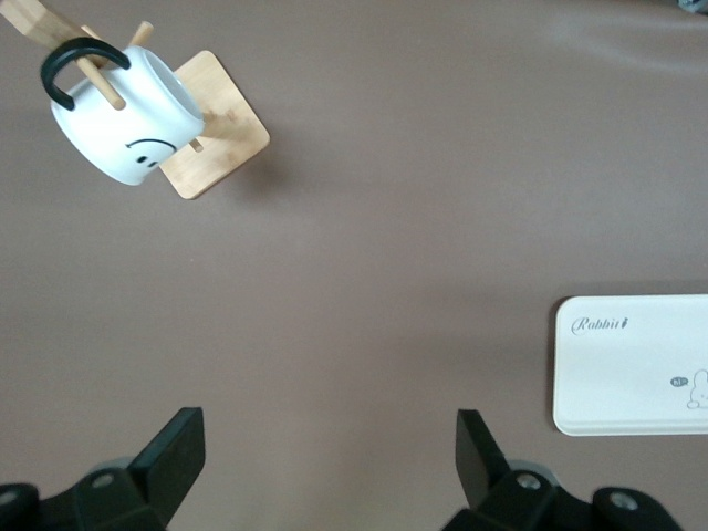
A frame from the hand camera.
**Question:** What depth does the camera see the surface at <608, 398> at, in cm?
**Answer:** Roughly 66.7cm from the viewpoint.

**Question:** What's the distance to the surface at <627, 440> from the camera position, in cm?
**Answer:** Roughly 67.6cm.

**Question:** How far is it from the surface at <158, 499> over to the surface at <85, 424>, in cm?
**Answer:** I'd say 68.8cm.

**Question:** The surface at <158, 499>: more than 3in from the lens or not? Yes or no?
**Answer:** Yes.

